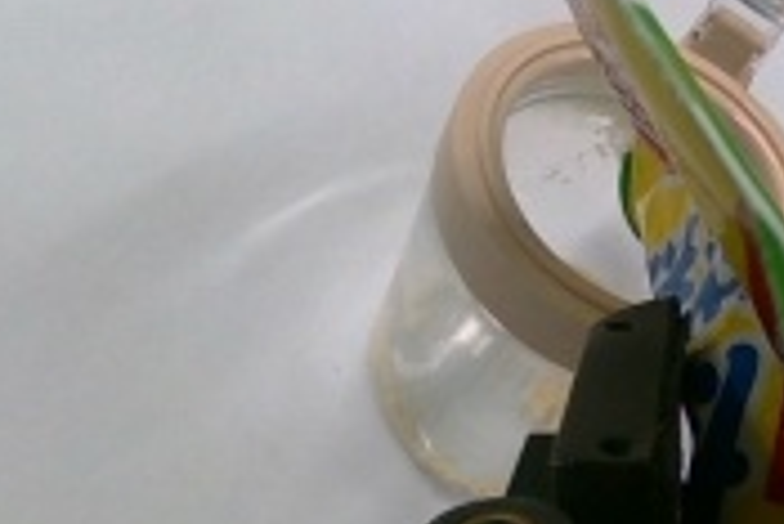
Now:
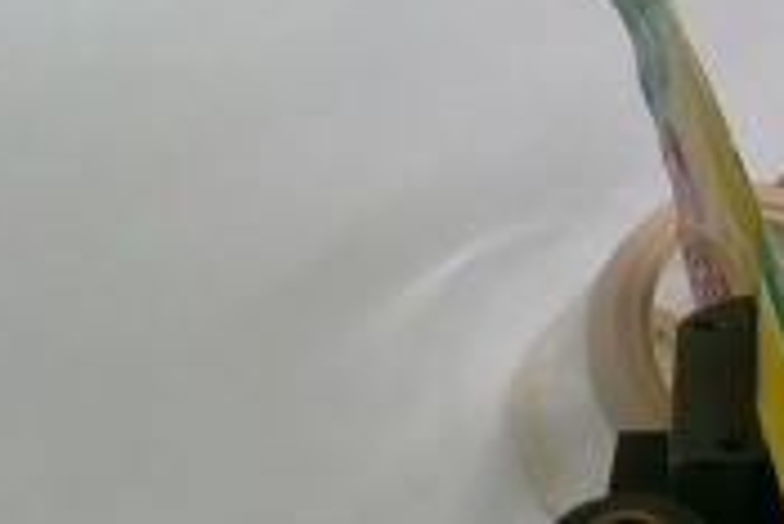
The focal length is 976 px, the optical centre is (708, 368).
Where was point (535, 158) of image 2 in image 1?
[397, 104]
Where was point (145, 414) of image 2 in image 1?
out of view
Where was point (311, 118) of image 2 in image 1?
[135, 54]
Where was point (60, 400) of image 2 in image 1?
out of view
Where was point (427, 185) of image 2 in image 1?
[272, 126]
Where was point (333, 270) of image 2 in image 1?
[157, 207]
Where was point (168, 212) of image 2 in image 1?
out of view
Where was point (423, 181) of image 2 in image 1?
[267, 121]
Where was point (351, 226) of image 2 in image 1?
[181, 163]
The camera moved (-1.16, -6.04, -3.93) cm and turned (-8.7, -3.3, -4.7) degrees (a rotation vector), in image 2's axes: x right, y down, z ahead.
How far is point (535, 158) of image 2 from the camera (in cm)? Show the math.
In image 1: (397, 104)
Lens distortion: small
With the camera's turn undone = (397, 104) rotated by (8.7, 3.3, 4.7) degrees = (472, -81)
Shift in y = -81 − 158 = -239 px
Pixels from centre = -81 − 368 = -449 px
Depth = (focal length × move down − pixels from centre × move ahead) ÷ shift = (976 × (-6.04) − (-449) × (-3.93)) ÷ (-239) = (-5895.04 − 1764.57) ÷ (-239) = -7659.61 ÷ (-239) = 32.0 cm
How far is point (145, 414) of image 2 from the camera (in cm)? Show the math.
In image 1: out of view, so can't triangulate
Depth by eye ≈ 25.3 cm
